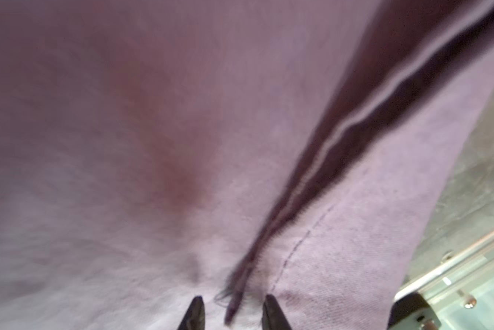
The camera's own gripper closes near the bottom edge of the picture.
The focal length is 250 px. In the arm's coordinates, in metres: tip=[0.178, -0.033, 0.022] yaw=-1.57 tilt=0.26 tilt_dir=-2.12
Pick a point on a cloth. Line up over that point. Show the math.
Cloth: at (122, 106)
Going straight down, the gripper lands at: (219, 276)
Offset right in the image ≈ -0.022 m
Offset up in the image ≈ 0.073 m
Image right, in the arm's axes = (cos(yaw), sin(yaw)) = (cos(-1.57), sin(-1.57)) = (0.001, -1.000)
Image up, in the arm's axes = (-sin(yaw), cos(yaw)) = (1.000, 0.001)
Move = offset right * image right + offset up * image up = -0.022 * (0.001, -1.000) + 0.073 * (1.000, 0.001) = (0.073, 0.022) m
Goal = tip + move = (0.178, -0.033) + (0.073, 0.022) = (0.251, -0.011) m
Distance to move = sqrt(0.073^2 + 0.022^2) = 0.076 m
Lined up before moving (within 0.02 m)? 0.076 >= 0.02, so no
